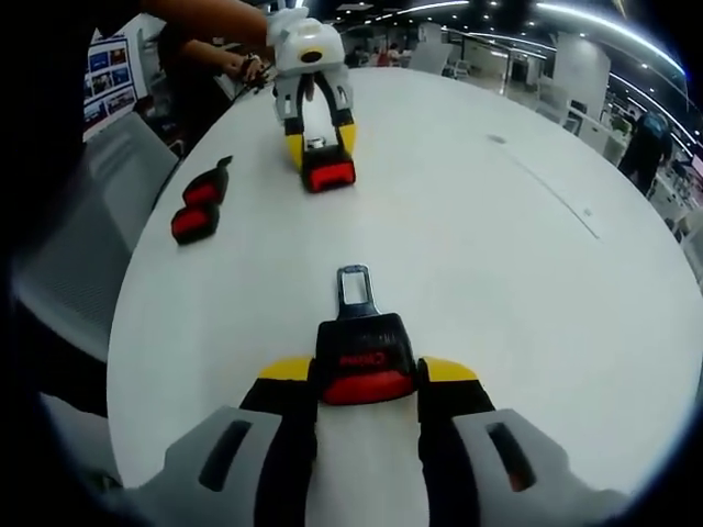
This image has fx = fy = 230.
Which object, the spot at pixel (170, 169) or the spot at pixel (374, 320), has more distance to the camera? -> spot at pixel (170, 169)
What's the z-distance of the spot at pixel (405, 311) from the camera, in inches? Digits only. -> 5.7
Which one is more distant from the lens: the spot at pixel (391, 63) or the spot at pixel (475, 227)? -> spot at pixel (391, 63)
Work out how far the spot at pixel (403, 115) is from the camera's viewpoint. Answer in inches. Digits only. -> 15.8
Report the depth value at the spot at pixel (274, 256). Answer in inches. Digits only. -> 7.1
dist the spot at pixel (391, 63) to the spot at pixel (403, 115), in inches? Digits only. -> 190.2
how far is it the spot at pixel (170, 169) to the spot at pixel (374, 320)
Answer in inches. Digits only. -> 20.8
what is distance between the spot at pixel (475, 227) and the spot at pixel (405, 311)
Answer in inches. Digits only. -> 4.2
